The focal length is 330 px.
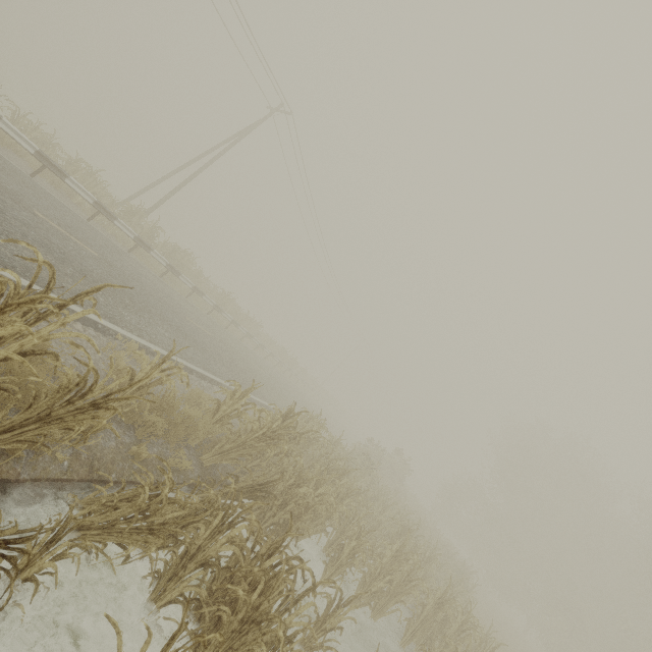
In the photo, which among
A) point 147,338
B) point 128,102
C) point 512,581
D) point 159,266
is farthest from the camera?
point 128,102

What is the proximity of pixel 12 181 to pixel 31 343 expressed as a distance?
8256 millimetres

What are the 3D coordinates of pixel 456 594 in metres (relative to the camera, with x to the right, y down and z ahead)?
(4.33, 8.87, 10.77)

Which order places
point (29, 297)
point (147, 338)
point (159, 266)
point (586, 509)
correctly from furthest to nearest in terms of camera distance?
point (586, 509), point (159, 266), point (147, 338), point (29, 297)

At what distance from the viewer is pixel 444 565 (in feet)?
49.0

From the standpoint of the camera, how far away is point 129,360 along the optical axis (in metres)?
6.68

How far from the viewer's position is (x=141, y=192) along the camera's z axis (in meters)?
21.1

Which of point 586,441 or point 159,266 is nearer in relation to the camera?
point 159,266

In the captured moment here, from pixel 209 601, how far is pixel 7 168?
11.4 meters

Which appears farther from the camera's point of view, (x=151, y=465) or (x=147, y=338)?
(x=147, y=338)

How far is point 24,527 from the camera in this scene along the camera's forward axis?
10.9ft

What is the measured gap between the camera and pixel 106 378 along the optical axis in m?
3.17

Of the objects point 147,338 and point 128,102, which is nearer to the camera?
point 147,338

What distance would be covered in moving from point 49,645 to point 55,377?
118 inches

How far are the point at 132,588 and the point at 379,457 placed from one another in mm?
20199

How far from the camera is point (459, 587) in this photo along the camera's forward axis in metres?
11.6

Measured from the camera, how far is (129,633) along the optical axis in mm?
3553

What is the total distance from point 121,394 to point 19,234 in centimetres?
443

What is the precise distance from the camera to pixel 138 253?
51.5 ft

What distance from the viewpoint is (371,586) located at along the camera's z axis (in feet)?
24.4
